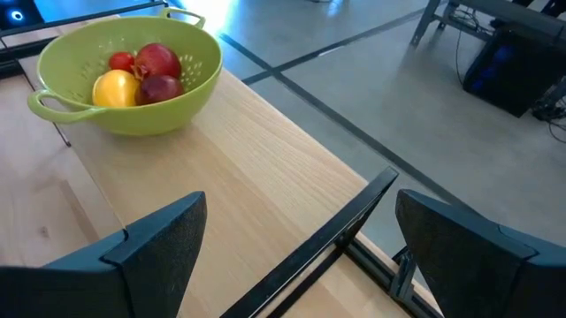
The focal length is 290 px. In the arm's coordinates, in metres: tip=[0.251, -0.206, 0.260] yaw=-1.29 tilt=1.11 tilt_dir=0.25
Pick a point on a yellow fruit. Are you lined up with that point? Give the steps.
Yellow fruit: at (117, 84)
Going straight down, the gripper lands at: (287, 290)
Error right in the picture ≈ -0.162 m
Error up in the picture ≈ 0.172 m
Picture right, in the arm's axes = (cos(yaw), sin(yaw)) = (cos(-1.29), sin(-1.29)) = (0.277, -0.961)
Picture up, in the arm's axes = (-sin(yaw), cos(yaw)) = (0.961, 0.277)
Move = error right × picture right + error up × picture up = -0.162 × (0.277, -0.961) + 0.172 × (0.961, 0.277) = (0.120, 0.203) m
New position = tip + move = (0.251, -0.206) + (0.120, 0.203) = (0.371, -0.003) m
Length of the move = √(0.120² + 0.203²) = 0.236 m
Lined up (within 0.02 m)? 0.236 ≥ 0.02, so no
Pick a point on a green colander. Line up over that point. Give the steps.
Green colander: at (75, 56)
Going straight down, the gripper lands at: (287, 290)
Error right in the picture ≈ -0.204 m
Error up in the picture ≈ 0.192 m
Picture right, in the arm's axes = (cos(yaw), sin(yaw)) = (cos(-1.29), sin(-1.29)) = (0.277, -0.961)
Picture up, in the arm's axes = (-sin(yaw), cos(yaw)) = (0.961, 0.277)
Move = error right × picture right + error up × picture up = -0.204 × (0.277, -0.961) + 0.192 × (0.961, 0.277) = (0.128, 0.249) m
New position = tip + move = (0.251, -0.206) + (0.128, 0.249) = (0.379, 0.043) m
Length of the move = √(0.128² + 0.249²) = 0.280 m
Lined up to begin with (within 0.02 m)? 0.280 ≥ 0.02, so no
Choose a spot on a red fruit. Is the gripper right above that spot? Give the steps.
Red fruit: at (156, 62)
Going straight down, the gripper lands at: (287, 290)
Error right in the picture ≈ -0.132 m
Error up in the picture ≈ 0.203 m
Picture right, in the arm's axes = (cos(yaw), sin(yaw)) = (cos(-1.29), sin(-1.29)) = (0.277, -0.961)
Picture up, in the arm's axes = (-sin(yaw), cos(yaw)) = (0.961, 0.277)
Move = error right × picture right + error up × picture up = -0.132 × (0.277, -0.961) + 0.203 × (0.961, 0.277) = (0.159, 0.183) m
New position = tip + move = (0.251, -0.206) + (0.159, 0.183) = (0.410, -0.023) m
Length of the move = √(0.159² + 0.183²) = 0.242 m
Lined up (within 0.02 m)? 0.242 ≥ 0.02, so no
